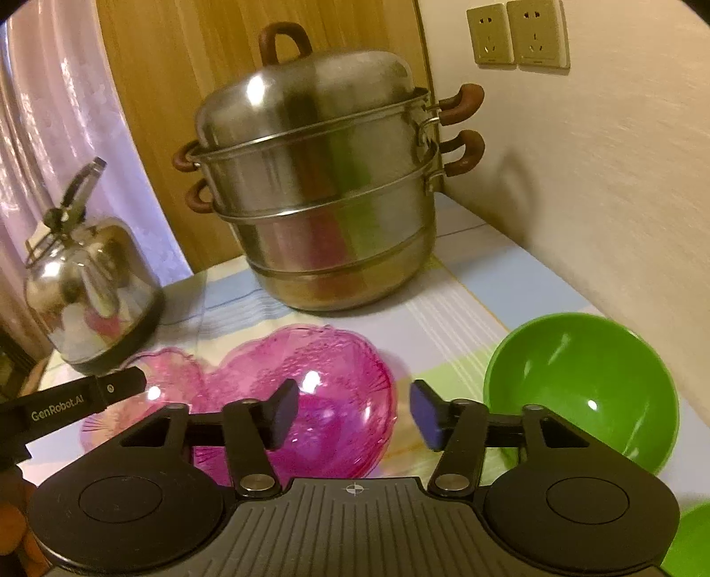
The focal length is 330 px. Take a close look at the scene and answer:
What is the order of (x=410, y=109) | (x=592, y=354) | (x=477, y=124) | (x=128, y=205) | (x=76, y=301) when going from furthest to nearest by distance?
(x=128, y=205) → (x=477, y=124) → (x=76, y=301) → (x=410, y=109) → (x=592, y=354)

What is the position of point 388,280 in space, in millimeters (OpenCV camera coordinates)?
(38, -30, 358)

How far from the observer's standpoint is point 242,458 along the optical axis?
6.5 centimetres

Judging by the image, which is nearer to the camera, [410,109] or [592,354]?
[592,354]

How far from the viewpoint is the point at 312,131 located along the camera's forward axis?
0.251 m

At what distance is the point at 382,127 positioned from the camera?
0.264 metres

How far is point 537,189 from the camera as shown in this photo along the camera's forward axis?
1.168 ft

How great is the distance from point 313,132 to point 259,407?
0.781ft

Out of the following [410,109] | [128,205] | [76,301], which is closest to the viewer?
[410,109]

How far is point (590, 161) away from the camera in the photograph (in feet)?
0.831

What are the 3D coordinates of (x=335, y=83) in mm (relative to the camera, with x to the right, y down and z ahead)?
(-15, -194, 239)

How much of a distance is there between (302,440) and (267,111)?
11.21 inches

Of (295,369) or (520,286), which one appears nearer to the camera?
(295,369)

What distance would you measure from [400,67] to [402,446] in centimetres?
35.1

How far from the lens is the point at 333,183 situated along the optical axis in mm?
283

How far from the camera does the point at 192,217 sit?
1.632 ft

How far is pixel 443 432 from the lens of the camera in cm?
9.0

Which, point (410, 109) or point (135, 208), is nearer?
point (410, 109)

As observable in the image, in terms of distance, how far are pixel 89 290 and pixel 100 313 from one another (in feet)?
0.160

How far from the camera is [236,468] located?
61 mm

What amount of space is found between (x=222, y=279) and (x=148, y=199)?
3.280ft

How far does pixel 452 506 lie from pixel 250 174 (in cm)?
30.5

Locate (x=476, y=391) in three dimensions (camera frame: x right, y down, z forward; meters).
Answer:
(0.109, 0.074, 0.273)
